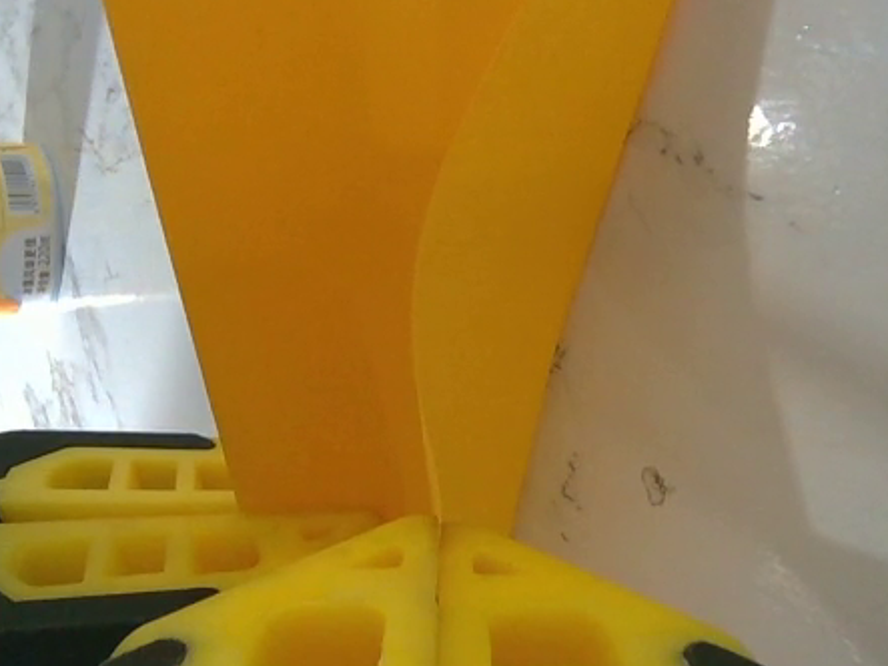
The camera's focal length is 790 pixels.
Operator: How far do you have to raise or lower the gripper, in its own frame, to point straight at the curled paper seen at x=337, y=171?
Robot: 3.5 centimetres up
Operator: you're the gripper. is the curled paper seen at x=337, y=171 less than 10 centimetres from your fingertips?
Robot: yes
